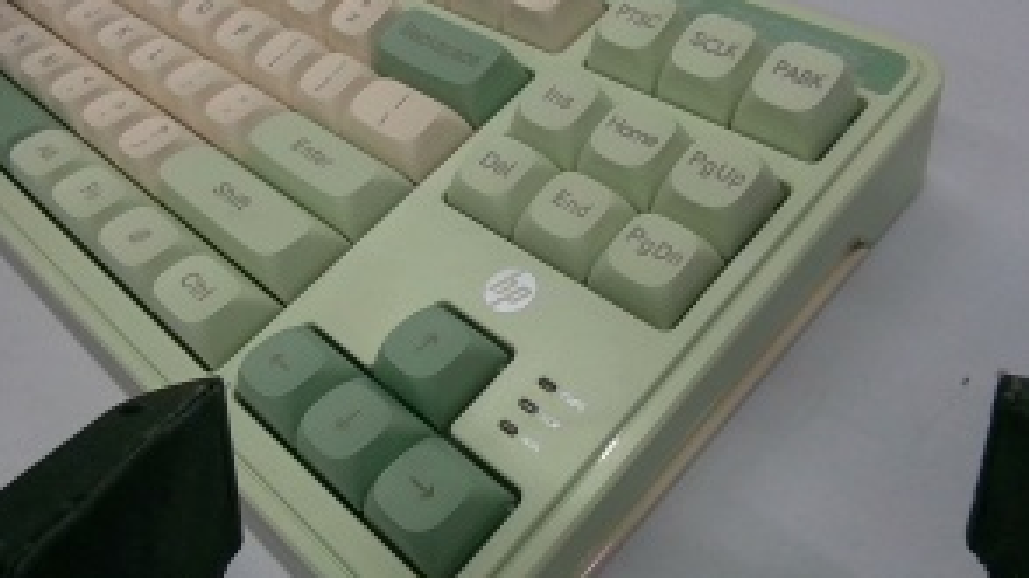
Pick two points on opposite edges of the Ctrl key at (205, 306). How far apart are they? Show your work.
Real size ≈ 1.6 cm
Endpoints: (177, 335), (237, 275)
Size in the image = √((237 − 177)² + (335 − 275)²) = 85 px
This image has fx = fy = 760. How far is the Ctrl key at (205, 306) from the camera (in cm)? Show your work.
Distance from the camera = focal length × real size / size in the image = 760 × 1.6 / 85 = 14.3 cm
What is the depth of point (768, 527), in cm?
13.4
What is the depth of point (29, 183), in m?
0.180
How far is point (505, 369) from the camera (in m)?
0.133
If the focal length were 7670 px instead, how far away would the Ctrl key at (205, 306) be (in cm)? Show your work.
Distance from the camera = focal length × real size / size in the image = 7670 × 1.6 / 85 = 144.4 cm
